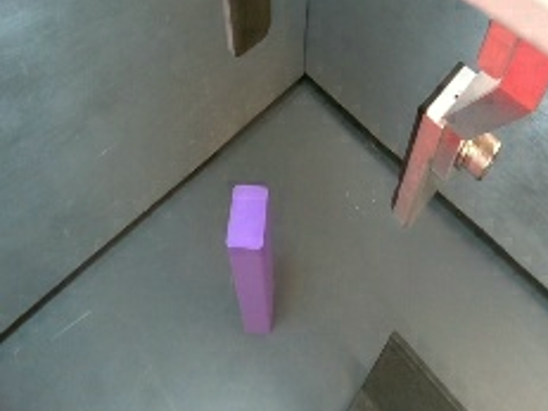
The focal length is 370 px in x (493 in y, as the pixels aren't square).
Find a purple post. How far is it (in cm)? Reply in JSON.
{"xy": [250, 250], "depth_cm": 20.7}
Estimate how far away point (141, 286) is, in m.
0.30
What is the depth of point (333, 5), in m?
0.39
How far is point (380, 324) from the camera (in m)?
0.29
